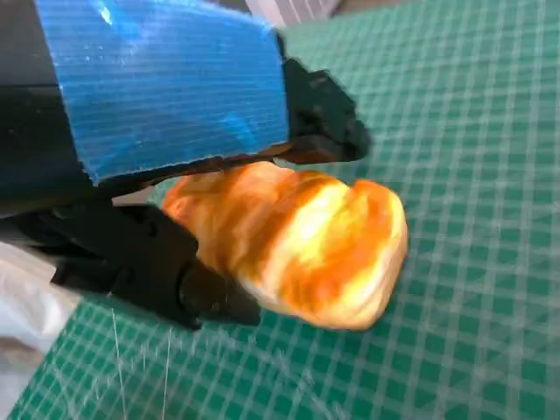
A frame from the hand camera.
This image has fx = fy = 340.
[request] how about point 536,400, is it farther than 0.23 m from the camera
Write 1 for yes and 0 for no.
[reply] 0
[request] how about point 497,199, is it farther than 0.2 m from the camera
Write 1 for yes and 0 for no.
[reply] 0
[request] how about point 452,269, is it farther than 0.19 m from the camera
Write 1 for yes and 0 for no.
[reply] 0
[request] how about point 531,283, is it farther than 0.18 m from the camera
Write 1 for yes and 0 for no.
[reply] 0
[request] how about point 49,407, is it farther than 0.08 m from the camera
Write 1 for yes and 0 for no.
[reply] 1
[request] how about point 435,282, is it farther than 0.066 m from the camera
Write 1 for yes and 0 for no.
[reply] 1
